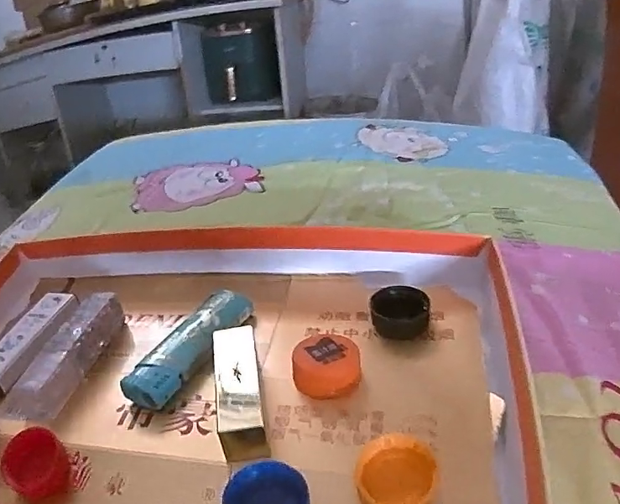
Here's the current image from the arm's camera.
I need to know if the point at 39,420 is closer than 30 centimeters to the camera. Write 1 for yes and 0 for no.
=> 1
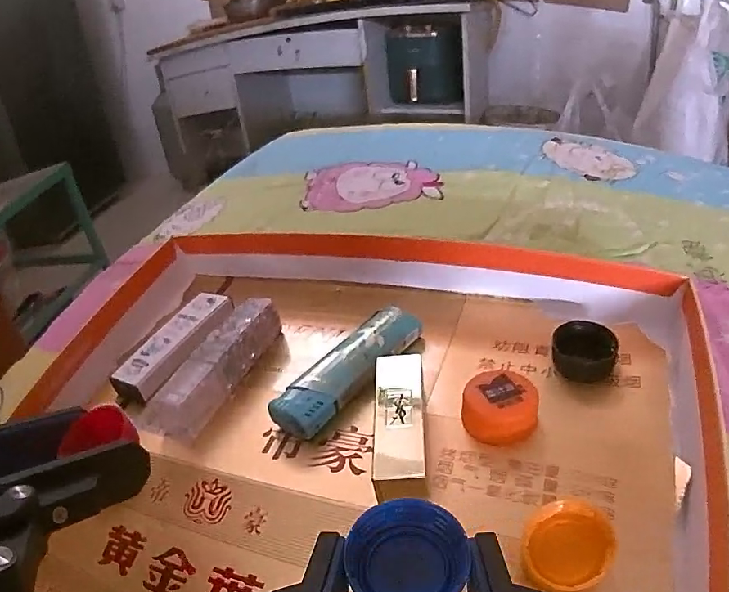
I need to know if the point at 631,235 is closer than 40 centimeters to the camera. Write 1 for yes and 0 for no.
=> 1
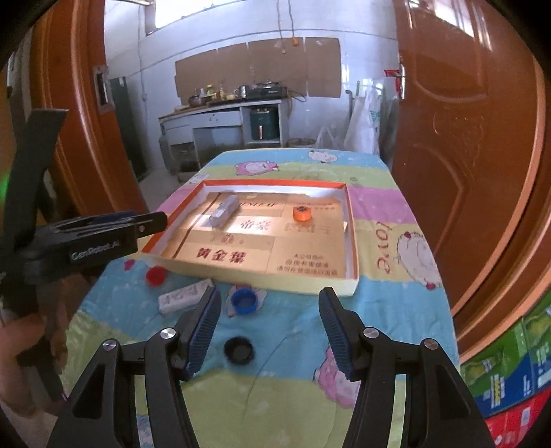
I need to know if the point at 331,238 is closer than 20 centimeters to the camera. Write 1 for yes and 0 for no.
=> 0
